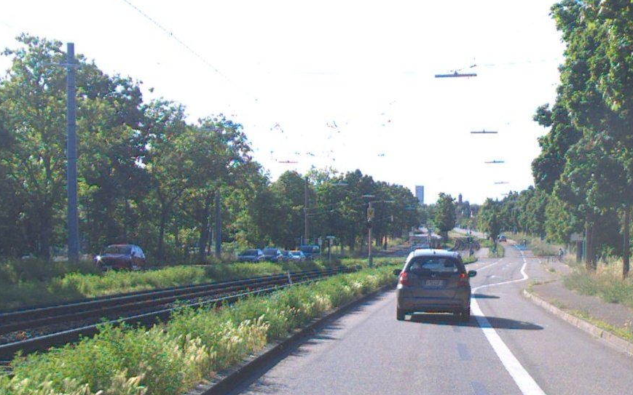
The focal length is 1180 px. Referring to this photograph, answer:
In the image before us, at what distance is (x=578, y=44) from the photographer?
94.8 ft

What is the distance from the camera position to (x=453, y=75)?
1753 inches

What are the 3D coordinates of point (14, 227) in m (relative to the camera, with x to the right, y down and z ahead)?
(-17.71, 1.71, 71.75)

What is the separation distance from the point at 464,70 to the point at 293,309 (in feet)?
82.7

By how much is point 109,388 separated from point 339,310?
1907 centimetres

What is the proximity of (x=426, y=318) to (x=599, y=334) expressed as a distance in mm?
4907

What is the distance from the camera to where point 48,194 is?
7083cm

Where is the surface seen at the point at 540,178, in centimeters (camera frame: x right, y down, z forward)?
(995, -83, 5171)

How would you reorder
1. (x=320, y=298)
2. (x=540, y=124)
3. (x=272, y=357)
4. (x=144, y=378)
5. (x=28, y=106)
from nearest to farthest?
(x=144, y=378), (x=272, y=357), (x=320, y=298), (x=540, y=124), (x=28, y=106)

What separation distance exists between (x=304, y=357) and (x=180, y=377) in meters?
6.36

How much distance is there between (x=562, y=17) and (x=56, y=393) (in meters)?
24.4

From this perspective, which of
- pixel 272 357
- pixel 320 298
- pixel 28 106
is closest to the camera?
pixel 272 357

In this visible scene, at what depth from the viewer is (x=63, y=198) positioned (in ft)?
233

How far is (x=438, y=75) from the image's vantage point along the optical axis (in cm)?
4462

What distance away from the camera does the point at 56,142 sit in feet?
223

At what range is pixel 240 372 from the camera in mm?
13628

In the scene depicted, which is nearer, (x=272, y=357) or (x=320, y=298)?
(x=272, y=357)

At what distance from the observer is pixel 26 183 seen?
232 feet

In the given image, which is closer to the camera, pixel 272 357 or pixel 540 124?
pixel 272 357

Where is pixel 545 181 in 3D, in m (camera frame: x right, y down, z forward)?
(10.17, -0.69, 51.59)

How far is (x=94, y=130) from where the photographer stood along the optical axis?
2903 inches

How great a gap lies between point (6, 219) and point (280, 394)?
66017 mm
